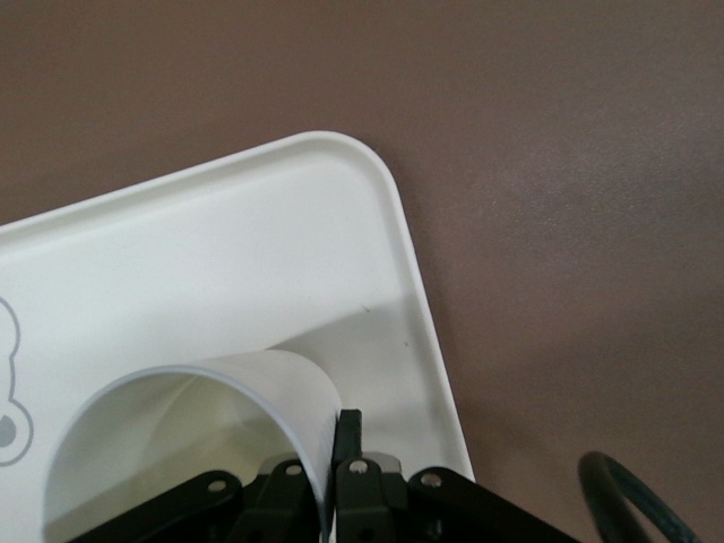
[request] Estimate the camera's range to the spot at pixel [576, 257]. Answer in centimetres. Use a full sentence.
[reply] The depth of the spot at pixel [576, 257] is 18.0cm.
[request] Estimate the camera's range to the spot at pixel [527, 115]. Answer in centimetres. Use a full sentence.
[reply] The spot at pixel [527, 115] is at a depth of 18.2cm.
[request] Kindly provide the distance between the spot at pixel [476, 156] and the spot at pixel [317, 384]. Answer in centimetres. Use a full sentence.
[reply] The Euclidean distance from the spot at pixel [476, 156] to the spot at pixel [317, 384] measures 11.5cm.
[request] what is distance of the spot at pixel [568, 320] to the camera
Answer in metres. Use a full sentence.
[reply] The spot at pixel [568, 320] sits 0.180m from the camera.
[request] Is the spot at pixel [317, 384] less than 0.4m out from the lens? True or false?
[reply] True
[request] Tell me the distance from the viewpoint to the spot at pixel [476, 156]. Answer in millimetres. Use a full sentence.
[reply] Relative to the camera, the spot at pixel [476, 156] sits at a depth of 184mm.
